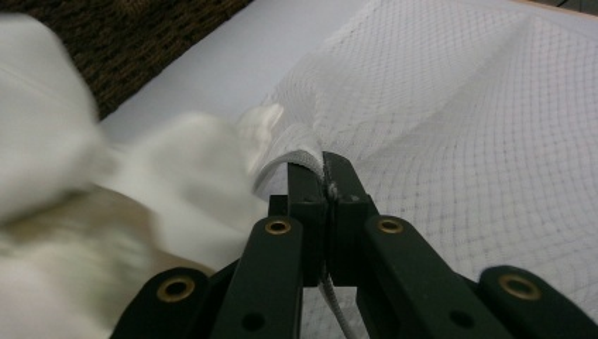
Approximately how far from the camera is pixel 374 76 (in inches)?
9.65

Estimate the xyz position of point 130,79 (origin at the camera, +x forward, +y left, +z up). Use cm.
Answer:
(28.1, 15.5, 8.2)

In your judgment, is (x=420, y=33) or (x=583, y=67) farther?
(x=420, y=33)

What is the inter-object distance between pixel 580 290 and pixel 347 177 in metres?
0.151

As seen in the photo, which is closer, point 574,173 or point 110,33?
point 574,173

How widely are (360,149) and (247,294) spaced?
0.164 metres

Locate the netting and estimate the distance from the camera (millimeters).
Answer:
(459, 127), 215 millimeters

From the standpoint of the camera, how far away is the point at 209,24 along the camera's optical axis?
1.038ft

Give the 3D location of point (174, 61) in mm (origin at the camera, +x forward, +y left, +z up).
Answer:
(308, 125, 109)

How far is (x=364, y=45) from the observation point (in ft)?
0.890

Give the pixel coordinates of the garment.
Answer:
[191,184]

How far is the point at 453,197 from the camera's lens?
0.621 feet

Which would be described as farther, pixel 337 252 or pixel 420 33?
pixel 420 33

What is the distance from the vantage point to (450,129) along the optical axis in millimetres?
215

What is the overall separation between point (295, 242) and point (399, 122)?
17.3 cm

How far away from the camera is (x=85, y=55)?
0.243 meters

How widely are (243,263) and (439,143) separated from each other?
0.618 feet

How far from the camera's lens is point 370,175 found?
201mm

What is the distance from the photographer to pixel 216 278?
6.3cm
